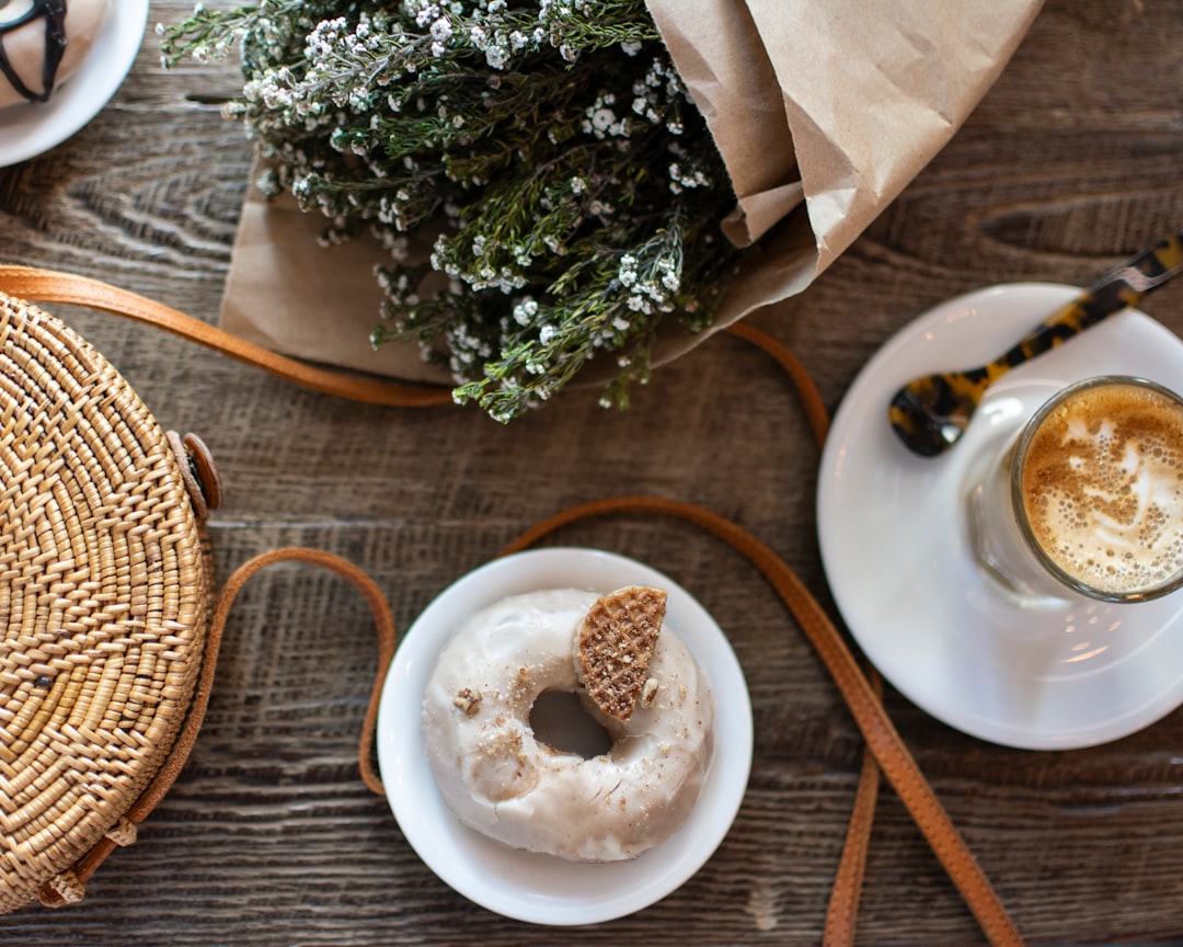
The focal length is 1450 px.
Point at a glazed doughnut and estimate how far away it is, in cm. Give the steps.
Location: (547, 774)
Opposite edges: (431, 677), (696, 798)
Size in the image = sqrt((696 - 431)**2 + (798 - 677)**2) = 291 px
Actual size ~ 9.3 cm
Distance = focal length * actual size / size in the image = 1450 * 9.3 / 291 = 46.3 cm
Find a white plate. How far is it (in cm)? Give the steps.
Location: (544, 871)
Opposite edges: (502, 559), (601, 917)
Size in the image = sqrt((601 - 502)**2 + (917 - 559)**2) = 371 px
Actual size ~ 12.3 cm
Distance = focal length * actual size / size in the image = 1450 * 12.3 / 371 = 48.1 cm
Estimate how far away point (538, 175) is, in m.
0.451
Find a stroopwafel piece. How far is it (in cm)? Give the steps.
Location: (620, 647)
Opposite edges: (604, 710), (634, 585)
Size in the image = sqrt((634 - 604)**2 + (710 - 585)**2) = 129 px
Actual size ~ 4.1 cm
Distance = focal length * actual size / size in the image = 1450 * 4.1 / 129 = 46.1 cm
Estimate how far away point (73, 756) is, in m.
0.422
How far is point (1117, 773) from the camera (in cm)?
53.3
